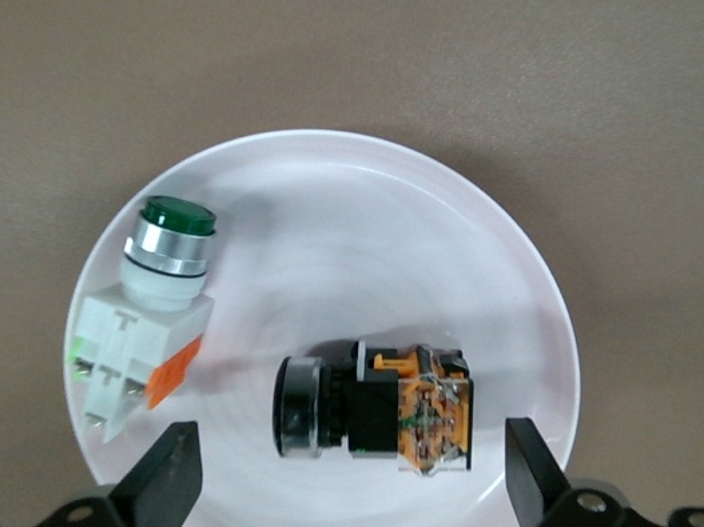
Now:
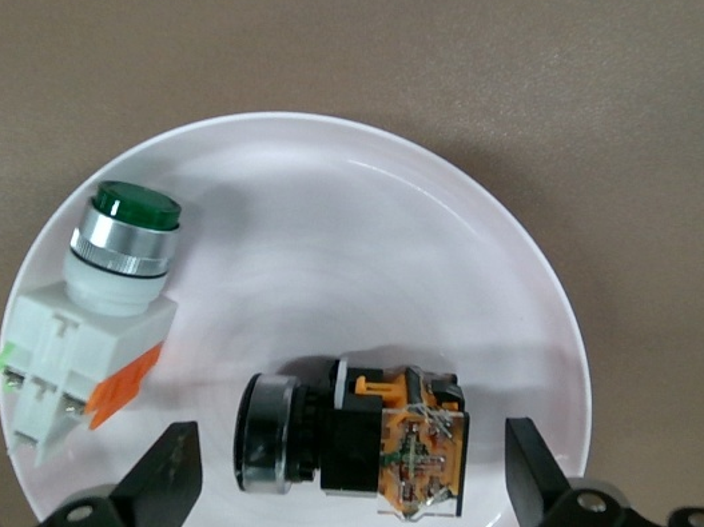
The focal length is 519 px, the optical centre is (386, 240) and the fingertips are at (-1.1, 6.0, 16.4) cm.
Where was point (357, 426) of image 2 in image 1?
[377, 396]
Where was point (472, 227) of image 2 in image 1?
[469, 221]
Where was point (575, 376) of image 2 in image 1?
[564, 348]
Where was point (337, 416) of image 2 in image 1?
[359, 389]
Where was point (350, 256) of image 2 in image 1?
[363, 251]
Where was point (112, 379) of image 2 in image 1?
[165, 365]
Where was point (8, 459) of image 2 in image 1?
[75, 439]
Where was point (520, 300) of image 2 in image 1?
[513, 283]
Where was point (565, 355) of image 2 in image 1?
[555, 330]
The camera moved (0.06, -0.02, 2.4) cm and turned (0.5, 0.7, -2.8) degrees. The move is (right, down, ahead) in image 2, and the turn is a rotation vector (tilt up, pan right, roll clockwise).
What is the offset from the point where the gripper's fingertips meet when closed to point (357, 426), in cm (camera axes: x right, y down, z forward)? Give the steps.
Match in image 1: (377, 396)
Lens distortion: small
Without the rotation = (377, 396) rotated by (-0.5, -0.7, 2.8) degrees = (363, 400)
Disparity in y = 400 - 426 = -26 px
Pixels from centre = 400 - 240 = 160 px
Depth = (focal length * move down - pixels from centre * move ahead) / disparity = (519 * (-0.02) - 160 * 2.4) / (-26) = (-10.38 - 384) / (-26) = -394.38 / (-26) = 15.2 cm
Right of the camera = (x - centre x) * depth / focal length = (357 - 386) * 15.2 / 519 = -0.8 cm
Down from the camera = (y - centre y) * depth / focal length = (426 - 240) * 15.2 / 519 = 5.4 cm
Offset = (right, down, depth) - fingertips = (-0.8, 5.4, 15.2) - (-1.1, 6.0, 16.4) = (0.3, -0.6, -1.2) cm
Between the fingers? yes
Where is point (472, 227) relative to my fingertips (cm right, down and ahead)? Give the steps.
Match in image 1: (469, 221)
Lens distortion: small
Without the rotation = (469, 221) rotated by (-0.5, -0.7, 2.8) degrees = (463, 229)
Disparity in x = 463 - 472 = -9 px, too small to triangulate
Estimated depth: about 15.6 cm
Right of the camera = (x - centre x) * depth / focal length = (472 - 386) * 15.6 / 519 = 2.6 cm
Down from the camera = (y - centre y) * depth / focal length = (227 - 240) * 15.6 / 519 = -0.4 cm
Offset = (right, down, depth) - fingertips = (2.6, -0.4, 15.6) - (-1.1, 6.0, 16.4) = (3.7, -6.4, -0.8) cm
Between the fingers? no
